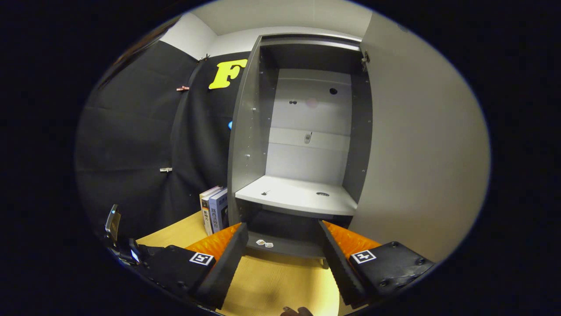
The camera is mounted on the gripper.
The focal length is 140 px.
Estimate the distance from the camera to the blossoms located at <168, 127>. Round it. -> Not in view.
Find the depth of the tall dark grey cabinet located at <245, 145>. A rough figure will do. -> 380 mm.
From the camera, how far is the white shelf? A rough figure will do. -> 398 mm.
